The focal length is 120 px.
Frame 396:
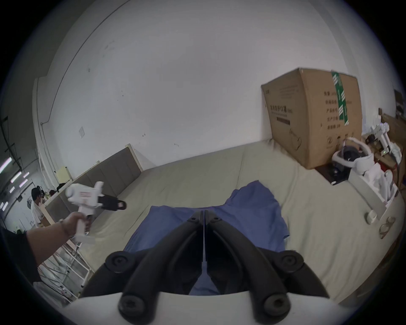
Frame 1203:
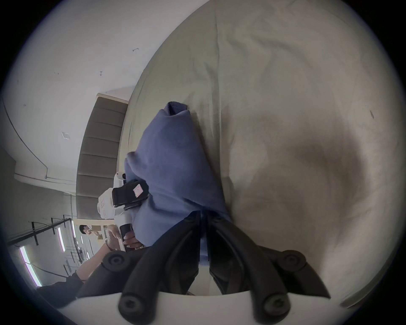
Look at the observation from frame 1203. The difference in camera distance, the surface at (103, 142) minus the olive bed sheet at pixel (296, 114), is 71.3 cm.
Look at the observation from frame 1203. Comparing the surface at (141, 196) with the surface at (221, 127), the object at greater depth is the surface at (141, 196).
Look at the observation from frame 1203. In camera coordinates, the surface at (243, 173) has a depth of 9.5 cm.
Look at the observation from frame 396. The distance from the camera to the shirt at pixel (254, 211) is 38.9 cm.
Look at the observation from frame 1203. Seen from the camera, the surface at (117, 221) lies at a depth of 21.9 cm.
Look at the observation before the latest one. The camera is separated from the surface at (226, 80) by 86.1 cm.
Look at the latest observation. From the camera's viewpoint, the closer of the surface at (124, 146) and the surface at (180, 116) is the surface at (180, 116).
